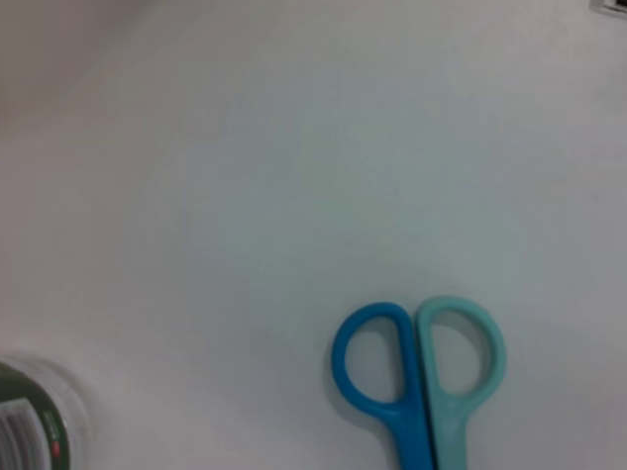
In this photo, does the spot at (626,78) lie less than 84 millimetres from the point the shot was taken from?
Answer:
No
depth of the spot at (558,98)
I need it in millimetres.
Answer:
Approx. 205 millimetres
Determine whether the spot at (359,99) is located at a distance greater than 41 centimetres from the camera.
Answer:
No
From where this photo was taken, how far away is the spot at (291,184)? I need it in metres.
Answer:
Approx. 0.202 metres
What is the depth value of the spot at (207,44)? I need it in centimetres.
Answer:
Approx. 21.1 centimetres
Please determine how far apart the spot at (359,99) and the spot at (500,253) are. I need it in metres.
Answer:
Approx. 0.070 metres
